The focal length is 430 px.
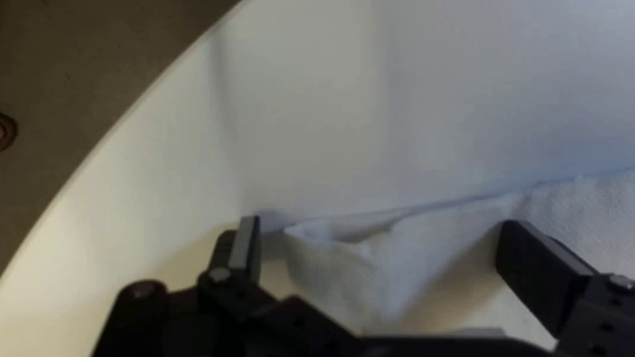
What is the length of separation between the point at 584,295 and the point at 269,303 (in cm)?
8.0

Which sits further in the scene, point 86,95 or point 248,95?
point 86,95

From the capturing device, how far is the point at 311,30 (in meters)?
0.155

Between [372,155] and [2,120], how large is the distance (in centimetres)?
97.1

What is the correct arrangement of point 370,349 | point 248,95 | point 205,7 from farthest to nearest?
1. point 205,7
2. point 248,95
3. point 370,349

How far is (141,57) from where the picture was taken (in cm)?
87.0

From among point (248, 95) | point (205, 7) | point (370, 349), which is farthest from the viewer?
point (205, 7)

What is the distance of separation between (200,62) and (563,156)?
0.137 meters

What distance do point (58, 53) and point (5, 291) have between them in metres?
0.860

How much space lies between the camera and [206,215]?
0.536ft

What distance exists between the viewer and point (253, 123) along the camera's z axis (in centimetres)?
15.9

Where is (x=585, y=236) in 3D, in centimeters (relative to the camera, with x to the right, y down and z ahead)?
(10.0, 2.2, 16.7)

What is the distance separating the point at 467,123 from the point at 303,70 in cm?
6.3

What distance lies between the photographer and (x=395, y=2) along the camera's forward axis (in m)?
0.155

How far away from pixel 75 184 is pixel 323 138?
0.095m

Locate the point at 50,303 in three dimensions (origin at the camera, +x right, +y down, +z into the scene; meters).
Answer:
(-0.107, 0.050, 0.168)

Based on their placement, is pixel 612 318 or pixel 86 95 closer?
pixel 612 318

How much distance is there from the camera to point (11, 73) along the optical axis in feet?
2.844

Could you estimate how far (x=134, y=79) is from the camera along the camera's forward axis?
0.876m

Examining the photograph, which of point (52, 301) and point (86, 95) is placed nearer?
point (52, 301)

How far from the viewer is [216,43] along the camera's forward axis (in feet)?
0.505

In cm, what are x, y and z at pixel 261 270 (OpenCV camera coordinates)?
(-2.2, 3.6, 16.8)

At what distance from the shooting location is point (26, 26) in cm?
85.3
